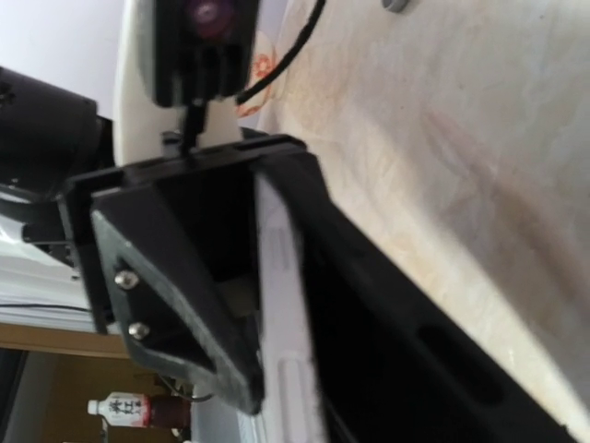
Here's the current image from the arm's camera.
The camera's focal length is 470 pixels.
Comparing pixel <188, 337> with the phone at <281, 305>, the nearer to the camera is the phone at <281, 305>.
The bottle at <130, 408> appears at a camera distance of 954 millimeters.
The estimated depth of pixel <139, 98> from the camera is 162 millimeters.
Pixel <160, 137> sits 175 millimeters from the camera.
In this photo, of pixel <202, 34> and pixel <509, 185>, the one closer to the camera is pixel <202, 34>.
